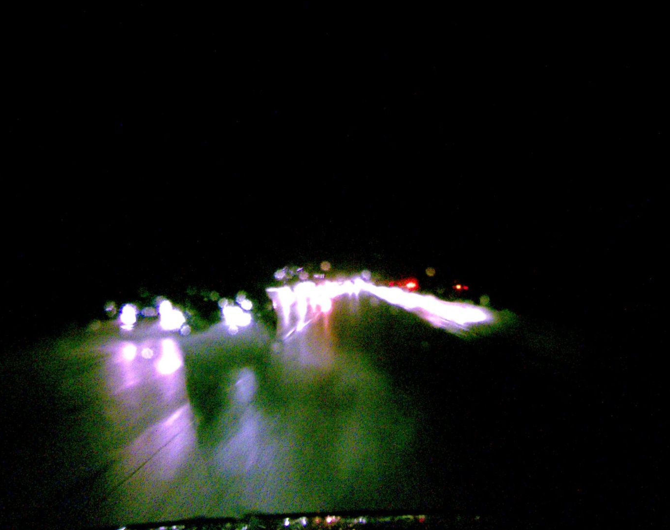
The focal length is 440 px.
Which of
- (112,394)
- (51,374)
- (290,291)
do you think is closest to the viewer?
(112,394)

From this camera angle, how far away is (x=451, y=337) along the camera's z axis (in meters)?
12.5

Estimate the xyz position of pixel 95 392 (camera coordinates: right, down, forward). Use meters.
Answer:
(-4.00, 2.12, 7.47)

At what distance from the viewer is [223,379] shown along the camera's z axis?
8.11 metres

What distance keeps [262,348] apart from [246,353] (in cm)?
94

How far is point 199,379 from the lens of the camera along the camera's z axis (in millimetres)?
8273

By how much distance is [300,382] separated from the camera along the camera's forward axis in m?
7.53

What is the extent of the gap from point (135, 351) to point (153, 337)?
2.84 m

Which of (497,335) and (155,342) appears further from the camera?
(155,342)

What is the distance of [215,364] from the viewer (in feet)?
32.3

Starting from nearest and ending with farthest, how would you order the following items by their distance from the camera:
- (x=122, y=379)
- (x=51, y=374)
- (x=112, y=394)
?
(x=112, y=394), (x=122, y=379), (x=51, y=374)

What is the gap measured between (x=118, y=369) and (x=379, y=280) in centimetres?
775

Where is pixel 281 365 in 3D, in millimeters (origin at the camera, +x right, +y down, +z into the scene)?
(-1124, 2106, 9324)

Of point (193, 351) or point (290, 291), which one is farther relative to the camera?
point (290, 291)

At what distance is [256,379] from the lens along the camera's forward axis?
7.98m

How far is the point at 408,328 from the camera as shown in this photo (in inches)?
602

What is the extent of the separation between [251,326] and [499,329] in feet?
18.0

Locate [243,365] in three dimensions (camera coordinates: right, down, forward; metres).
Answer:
(-1.96, 2.14, 9.48)

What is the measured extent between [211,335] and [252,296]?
85.8 inches

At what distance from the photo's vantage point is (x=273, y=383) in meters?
7.52

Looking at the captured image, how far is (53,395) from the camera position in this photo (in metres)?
7.35

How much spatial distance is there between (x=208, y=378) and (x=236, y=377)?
0.51m

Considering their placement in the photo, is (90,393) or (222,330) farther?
(222,330)
